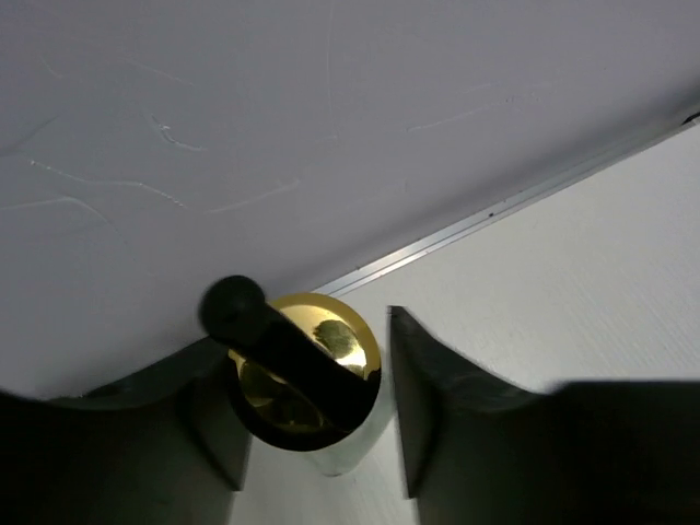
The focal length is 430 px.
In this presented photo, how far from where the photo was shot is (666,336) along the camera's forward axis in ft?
1.083

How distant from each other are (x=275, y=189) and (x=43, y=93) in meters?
0.130

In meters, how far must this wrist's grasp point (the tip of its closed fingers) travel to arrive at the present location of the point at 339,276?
0.251

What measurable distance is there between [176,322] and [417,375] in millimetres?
319

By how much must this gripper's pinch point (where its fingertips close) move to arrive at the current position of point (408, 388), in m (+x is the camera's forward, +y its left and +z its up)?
(-0.052, -0.020, -0.011)

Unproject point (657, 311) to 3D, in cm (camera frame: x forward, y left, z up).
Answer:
(33.7, -25.1, -3.5)

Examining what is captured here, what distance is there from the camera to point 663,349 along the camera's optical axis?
328mm

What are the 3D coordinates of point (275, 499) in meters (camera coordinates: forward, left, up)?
(0.326, 0.051, -0.178)

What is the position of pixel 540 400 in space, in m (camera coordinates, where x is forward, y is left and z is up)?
(0.040, -0.018, -0.012)

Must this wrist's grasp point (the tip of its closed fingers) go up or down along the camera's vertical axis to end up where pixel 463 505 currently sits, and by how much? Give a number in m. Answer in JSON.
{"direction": "down", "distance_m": 0.019}

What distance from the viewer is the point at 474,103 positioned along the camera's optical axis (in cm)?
27.7

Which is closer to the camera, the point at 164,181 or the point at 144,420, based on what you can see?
the point at 144,420

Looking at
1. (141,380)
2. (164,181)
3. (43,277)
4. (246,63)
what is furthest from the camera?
(43,277)

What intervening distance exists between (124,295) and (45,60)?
7.06 inches

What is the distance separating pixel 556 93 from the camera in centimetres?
30.9

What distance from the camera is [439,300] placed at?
14.27 inches

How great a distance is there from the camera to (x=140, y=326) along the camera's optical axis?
0.343 meters

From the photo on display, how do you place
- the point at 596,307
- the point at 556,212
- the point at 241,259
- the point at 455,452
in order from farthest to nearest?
the point at 556,212
the point at 596,307
the point at 241,259
the point at 455,452

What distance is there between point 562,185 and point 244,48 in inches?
12.64

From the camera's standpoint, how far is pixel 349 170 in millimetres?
282

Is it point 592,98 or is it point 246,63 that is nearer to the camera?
point 246,63

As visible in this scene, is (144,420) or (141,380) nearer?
(144,420)

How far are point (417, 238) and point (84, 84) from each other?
0.970 ft

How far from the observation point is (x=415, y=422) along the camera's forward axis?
0.293ft

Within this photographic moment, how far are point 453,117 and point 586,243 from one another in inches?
6.94

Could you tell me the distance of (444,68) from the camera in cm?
23.8

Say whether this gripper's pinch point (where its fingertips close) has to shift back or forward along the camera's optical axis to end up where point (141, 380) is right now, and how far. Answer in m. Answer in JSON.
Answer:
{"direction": "back", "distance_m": 0.067}
